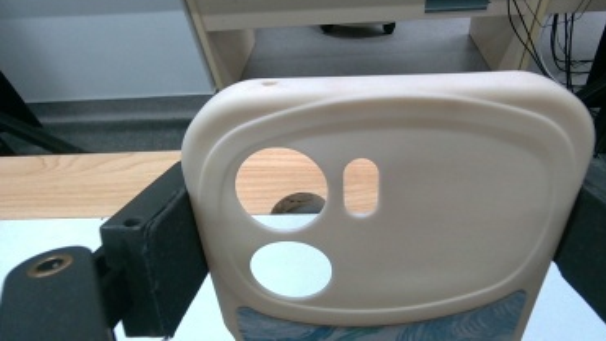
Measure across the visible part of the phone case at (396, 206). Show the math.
Real span ≈ 8.2 cm
Edges: (193, 206), (572, 206)
Span in pixels = 572 − 193 = 379 px
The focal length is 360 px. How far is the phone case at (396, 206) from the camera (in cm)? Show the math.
Depth = focal length × real span / span in pixels = 360 × 8.2 / 379 = 7.8 cm
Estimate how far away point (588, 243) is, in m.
0.076
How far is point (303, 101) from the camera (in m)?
0.066
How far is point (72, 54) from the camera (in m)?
1.319
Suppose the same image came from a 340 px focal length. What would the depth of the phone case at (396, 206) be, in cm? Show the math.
Depth = focal length × real span / span in pixels = 340 × 8.2 / 379 = 7.4 cm
